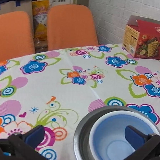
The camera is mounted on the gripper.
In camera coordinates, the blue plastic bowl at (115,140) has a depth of 20.8 centimeters.
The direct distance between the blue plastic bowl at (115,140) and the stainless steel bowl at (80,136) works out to 7.0 centimeters.
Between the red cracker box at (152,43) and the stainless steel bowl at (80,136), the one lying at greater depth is the red cracker box.
